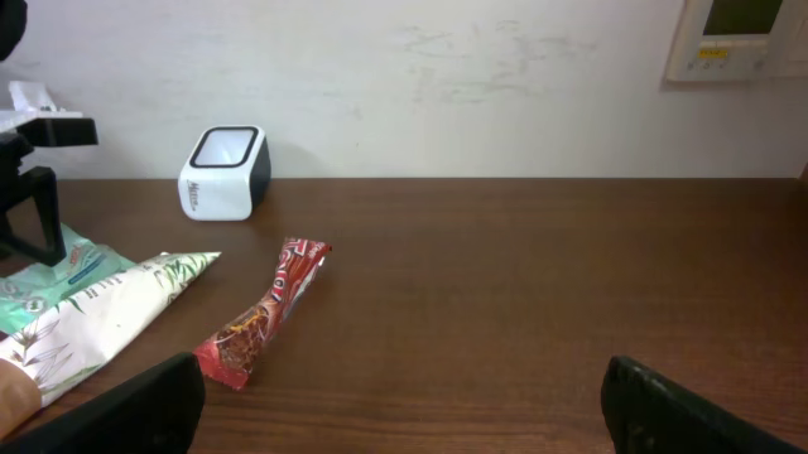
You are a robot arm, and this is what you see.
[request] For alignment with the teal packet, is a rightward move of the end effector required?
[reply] no
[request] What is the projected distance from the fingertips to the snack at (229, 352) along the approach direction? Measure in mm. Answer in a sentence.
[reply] The forward distance from the fingertips along the gripper's axis to the snack at (229, 352) is 165 mm.
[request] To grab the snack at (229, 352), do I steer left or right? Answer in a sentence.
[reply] To line up with the snack at (229, 352), the gripper must shift left.
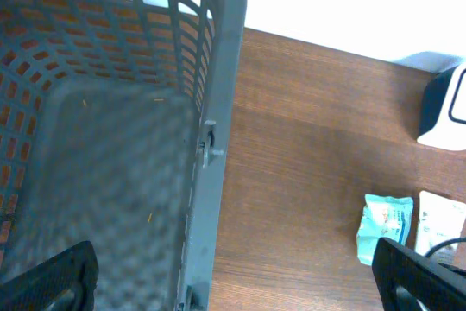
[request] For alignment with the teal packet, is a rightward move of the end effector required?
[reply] yes
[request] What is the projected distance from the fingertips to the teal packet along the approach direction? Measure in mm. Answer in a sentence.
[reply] The forward distance from the fingertips along the gripper's axis to the teal packet is 286 mm.
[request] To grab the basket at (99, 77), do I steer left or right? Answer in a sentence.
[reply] To line up with the basket, the gripper must shift left.
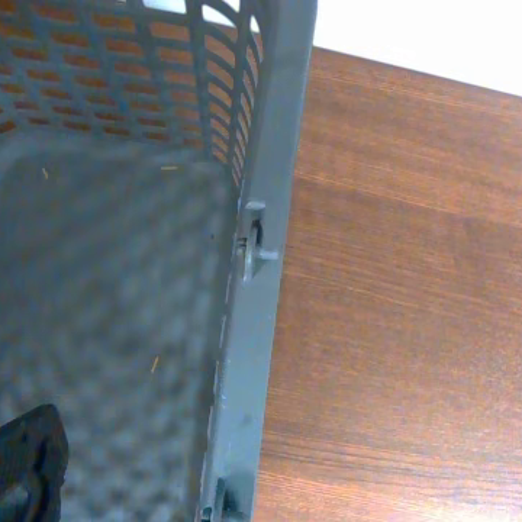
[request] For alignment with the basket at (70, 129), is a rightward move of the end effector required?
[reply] no
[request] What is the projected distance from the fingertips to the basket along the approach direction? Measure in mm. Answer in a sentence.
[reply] The forward distance from the fingertips along the gripper's axis to the basket is 368 mm.
